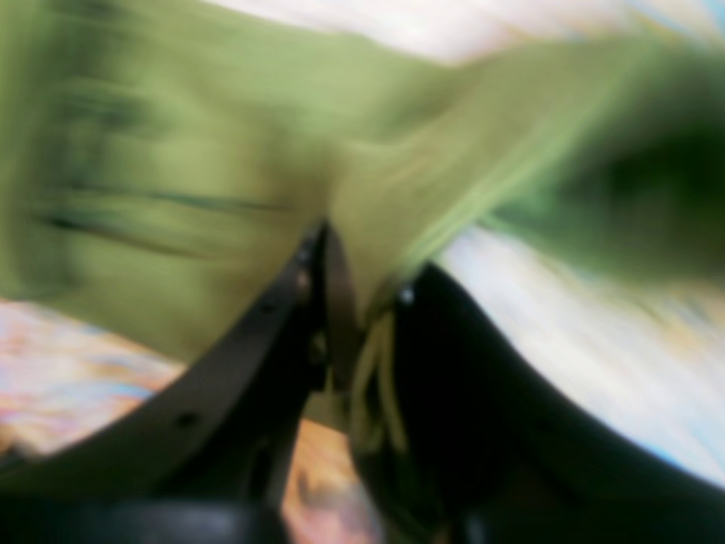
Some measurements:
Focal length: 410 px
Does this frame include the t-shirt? yes
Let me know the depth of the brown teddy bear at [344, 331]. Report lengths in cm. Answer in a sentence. I can't tell, because I don't see any brown teddy bear.
